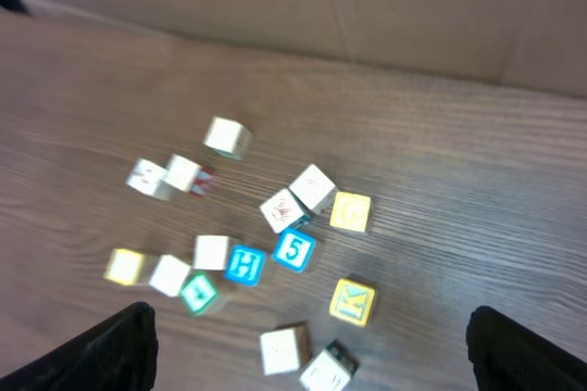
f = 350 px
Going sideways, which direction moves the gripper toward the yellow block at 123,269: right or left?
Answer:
left
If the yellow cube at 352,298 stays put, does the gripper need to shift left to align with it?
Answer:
no
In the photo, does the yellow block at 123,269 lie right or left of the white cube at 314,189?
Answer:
left
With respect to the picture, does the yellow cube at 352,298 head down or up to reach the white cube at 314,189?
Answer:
up
